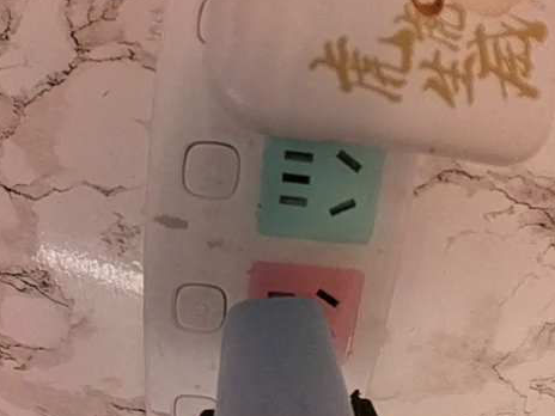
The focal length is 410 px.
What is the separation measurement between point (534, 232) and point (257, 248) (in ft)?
0.400

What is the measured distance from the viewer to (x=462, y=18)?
5.1cm

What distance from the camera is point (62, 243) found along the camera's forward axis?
14.5 cm

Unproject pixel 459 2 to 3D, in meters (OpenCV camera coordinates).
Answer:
(0.026, -0.029, 0.051)

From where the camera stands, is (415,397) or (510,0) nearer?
(510,0)

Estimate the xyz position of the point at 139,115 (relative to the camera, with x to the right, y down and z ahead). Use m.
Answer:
(-0.048, -0.033, 0.137)

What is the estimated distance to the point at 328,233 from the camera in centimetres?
11.8

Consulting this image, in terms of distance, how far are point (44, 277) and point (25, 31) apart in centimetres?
9.8

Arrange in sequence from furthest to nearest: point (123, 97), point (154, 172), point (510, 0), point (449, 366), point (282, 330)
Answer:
point (449, 366) > point (123, 97) > point (154, 172) > point (282, 330) > point (510, 0)

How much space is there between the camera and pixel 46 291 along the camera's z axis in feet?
0.487

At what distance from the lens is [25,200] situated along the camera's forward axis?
14.1 cm

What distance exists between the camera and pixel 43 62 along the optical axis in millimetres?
130

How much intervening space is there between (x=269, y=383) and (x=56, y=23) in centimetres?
14.1

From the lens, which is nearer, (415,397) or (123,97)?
(123,97)

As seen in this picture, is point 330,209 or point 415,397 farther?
point 415,397

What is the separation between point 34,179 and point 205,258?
79 millimetres

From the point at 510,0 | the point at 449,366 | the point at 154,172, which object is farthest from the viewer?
the point at 449,366

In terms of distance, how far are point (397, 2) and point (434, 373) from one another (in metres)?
0.163

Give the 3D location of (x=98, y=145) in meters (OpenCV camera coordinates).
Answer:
(-0.064, -0.023, 0.138)

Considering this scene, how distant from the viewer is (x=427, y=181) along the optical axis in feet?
0.484

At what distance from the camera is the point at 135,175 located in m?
0.141

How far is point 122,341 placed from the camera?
0.155 metres

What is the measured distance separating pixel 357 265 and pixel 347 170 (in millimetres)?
29
